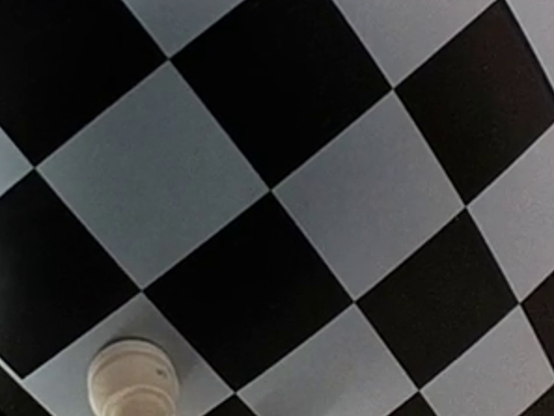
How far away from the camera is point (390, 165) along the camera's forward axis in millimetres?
129

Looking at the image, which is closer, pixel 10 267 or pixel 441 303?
pixel 10 267

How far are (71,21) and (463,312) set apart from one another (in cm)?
10.5

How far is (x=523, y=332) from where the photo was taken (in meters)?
0.151

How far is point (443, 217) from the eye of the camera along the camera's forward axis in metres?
0.135

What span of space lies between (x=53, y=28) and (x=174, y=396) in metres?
0.073

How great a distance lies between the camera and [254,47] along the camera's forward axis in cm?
11.5

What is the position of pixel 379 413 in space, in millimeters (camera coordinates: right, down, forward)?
(25, 48, 145)

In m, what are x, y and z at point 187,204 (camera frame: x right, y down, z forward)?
(-0.017, -0.001, 0.120)

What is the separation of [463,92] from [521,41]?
0.73 inches

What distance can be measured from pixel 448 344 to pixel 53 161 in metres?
0.097

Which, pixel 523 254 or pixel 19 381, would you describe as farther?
pixel 523 254

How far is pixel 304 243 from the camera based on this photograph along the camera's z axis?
12.8 centimetres

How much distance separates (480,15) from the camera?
12.6cm

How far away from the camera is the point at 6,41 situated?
0.339 feet

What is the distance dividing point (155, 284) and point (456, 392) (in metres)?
0.079

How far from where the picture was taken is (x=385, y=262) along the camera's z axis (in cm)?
13.4

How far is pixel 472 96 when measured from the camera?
0.130m

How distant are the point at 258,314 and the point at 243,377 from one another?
0.015 meters

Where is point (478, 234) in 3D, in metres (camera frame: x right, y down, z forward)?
(0.045, 0.006, 0.139)

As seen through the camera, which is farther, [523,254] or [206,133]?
[523,254]
